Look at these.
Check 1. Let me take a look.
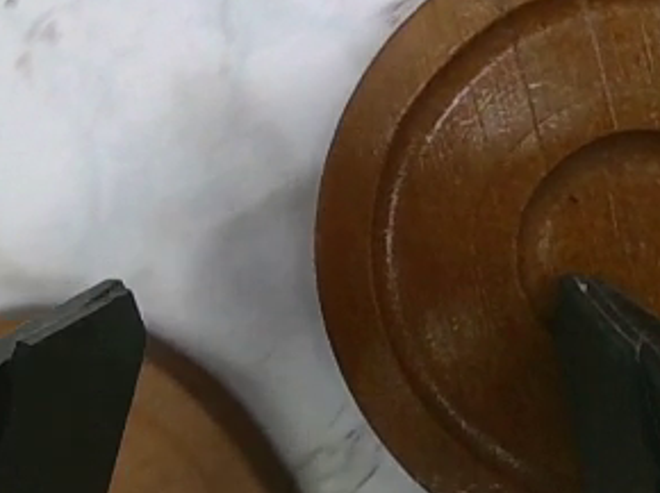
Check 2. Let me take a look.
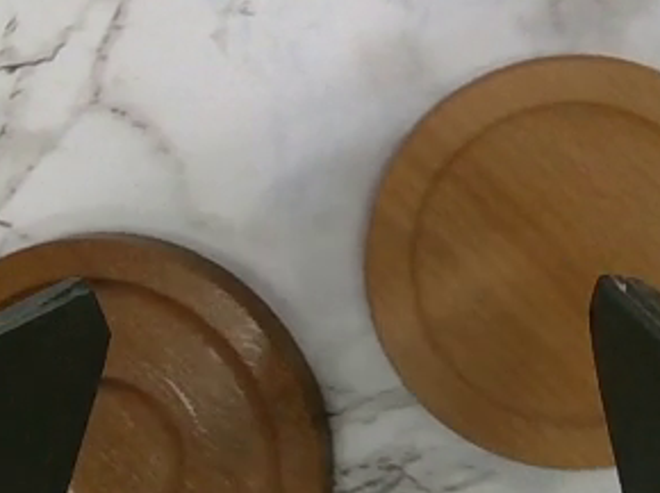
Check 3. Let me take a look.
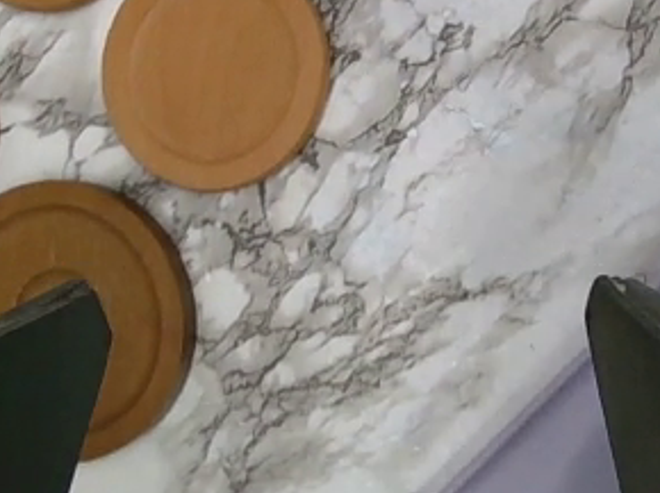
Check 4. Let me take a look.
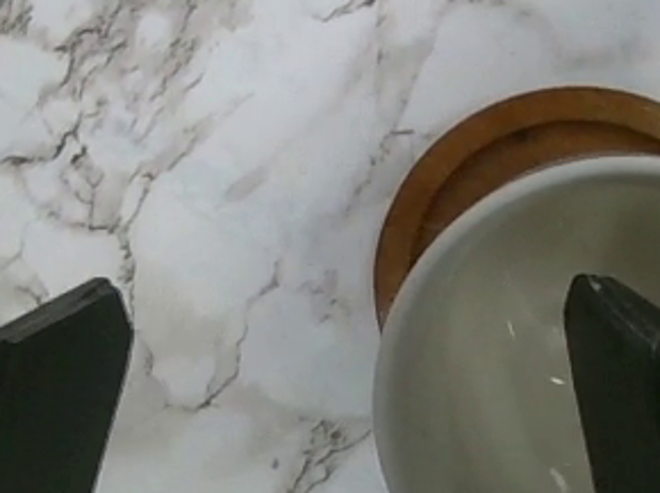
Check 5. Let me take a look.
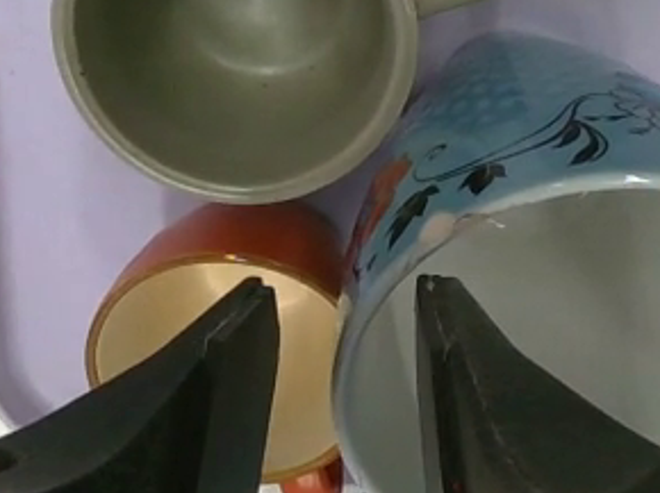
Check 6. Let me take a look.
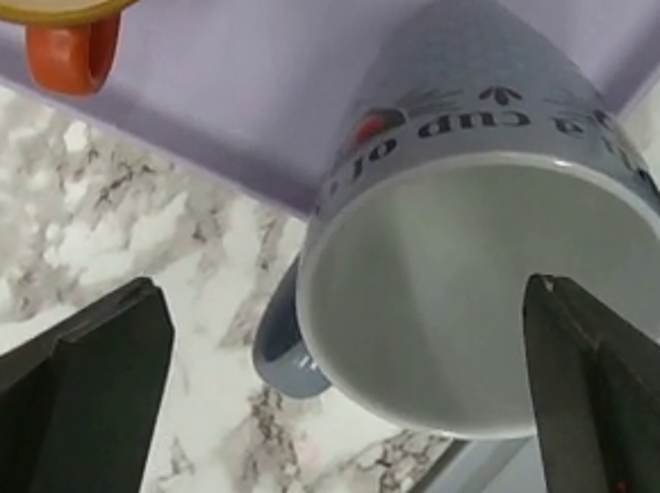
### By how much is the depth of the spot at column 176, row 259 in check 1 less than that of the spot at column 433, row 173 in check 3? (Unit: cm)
13.7 cm

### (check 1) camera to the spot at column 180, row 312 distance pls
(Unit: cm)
approximately 17.9 cm

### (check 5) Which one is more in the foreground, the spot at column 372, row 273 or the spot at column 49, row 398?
the spot at column 372, row 273

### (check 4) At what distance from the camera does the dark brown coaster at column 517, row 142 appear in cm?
approximately 23.6 cm

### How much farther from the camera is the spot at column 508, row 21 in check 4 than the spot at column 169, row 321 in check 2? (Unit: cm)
3.2 cm

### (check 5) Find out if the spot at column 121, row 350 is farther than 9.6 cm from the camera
yep

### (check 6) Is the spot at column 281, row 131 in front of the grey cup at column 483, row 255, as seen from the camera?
nope

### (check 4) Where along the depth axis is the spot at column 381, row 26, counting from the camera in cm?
approximately 25.1 cm

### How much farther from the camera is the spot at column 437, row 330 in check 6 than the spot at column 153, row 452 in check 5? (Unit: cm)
10.3 cm

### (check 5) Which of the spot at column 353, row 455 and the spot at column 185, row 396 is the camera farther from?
the spot at column 353, row 455

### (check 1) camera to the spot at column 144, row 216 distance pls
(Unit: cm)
approximately 17.8 cm

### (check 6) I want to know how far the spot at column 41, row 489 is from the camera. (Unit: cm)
approximately 9.9 cm

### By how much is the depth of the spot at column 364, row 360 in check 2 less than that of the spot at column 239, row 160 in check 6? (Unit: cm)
3.3 cm

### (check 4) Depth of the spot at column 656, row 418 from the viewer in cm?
approximately 10.1 cm

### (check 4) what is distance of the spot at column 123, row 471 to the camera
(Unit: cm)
approximately 29.3 cm

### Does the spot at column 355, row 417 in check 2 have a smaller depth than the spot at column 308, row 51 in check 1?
nope

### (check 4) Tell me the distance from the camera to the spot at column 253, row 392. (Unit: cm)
approximately 27.7 cm

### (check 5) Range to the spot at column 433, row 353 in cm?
approximately 10.9 cm

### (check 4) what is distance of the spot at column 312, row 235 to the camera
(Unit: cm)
approximately 26.5 cm

